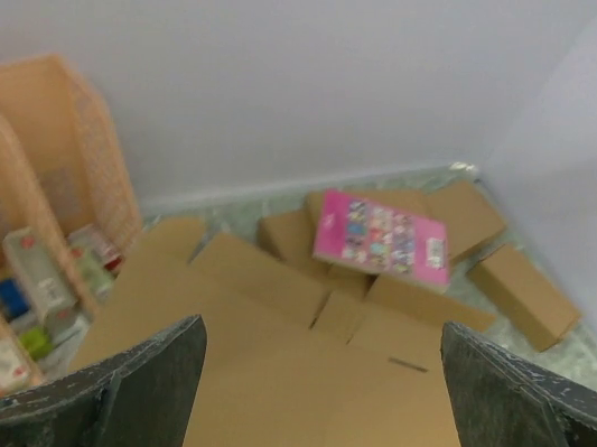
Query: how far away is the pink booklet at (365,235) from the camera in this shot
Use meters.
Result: 0.636
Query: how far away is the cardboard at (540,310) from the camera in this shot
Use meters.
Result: 0.722
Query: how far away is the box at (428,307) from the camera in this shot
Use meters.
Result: 0.606
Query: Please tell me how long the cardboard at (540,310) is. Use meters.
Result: 0.177
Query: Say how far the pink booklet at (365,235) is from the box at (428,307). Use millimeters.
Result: 135
